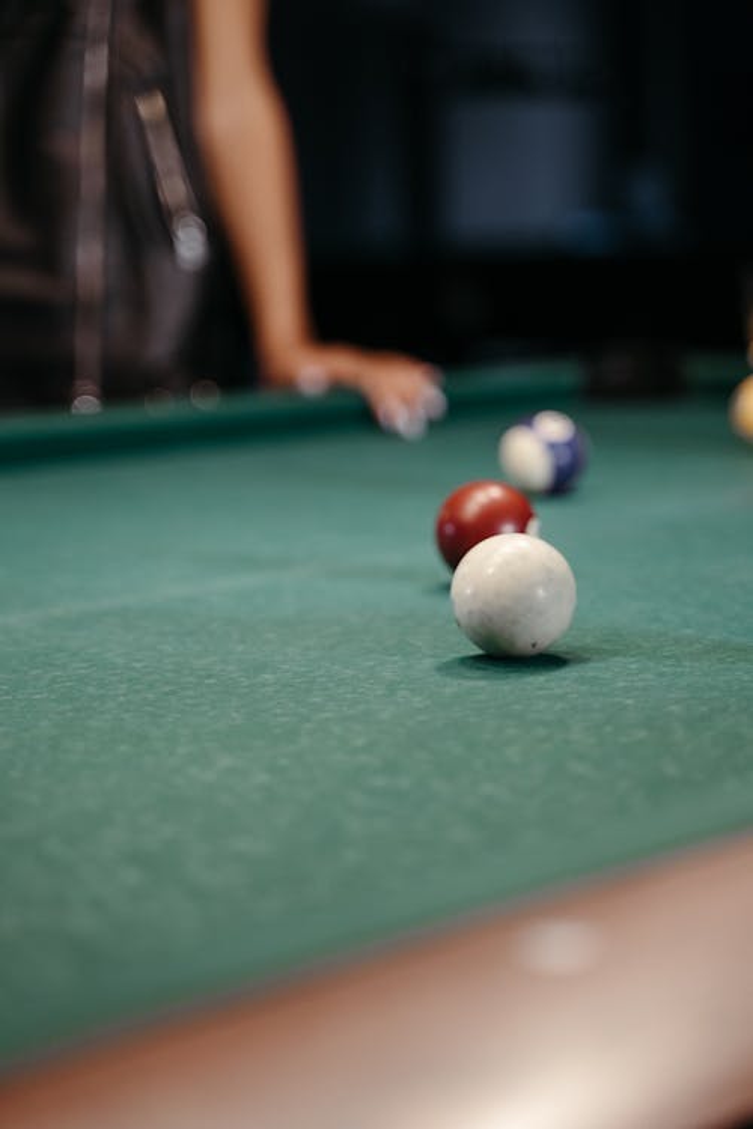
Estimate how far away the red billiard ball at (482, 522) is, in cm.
139.6
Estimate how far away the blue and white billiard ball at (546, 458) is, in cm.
172.5
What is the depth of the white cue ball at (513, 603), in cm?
119.1
